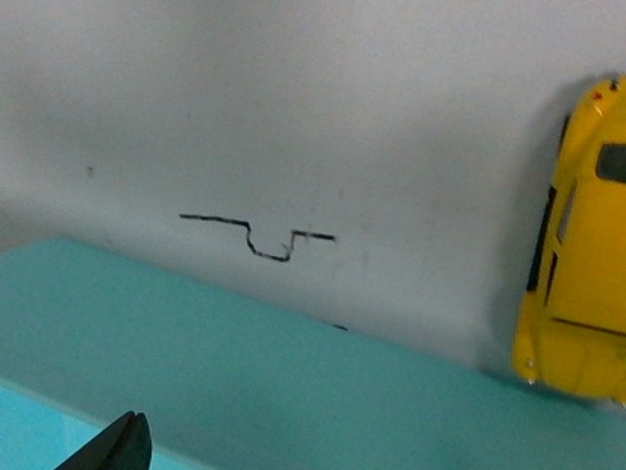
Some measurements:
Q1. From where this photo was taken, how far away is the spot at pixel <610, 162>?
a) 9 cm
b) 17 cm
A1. b

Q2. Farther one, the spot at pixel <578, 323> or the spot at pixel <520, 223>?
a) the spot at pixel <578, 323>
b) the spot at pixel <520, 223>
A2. b

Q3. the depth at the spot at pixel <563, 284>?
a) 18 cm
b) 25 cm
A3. a

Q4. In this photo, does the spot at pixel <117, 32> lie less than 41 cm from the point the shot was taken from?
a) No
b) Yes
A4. b

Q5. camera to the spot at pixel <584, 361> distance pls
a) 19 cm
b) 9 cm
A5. a

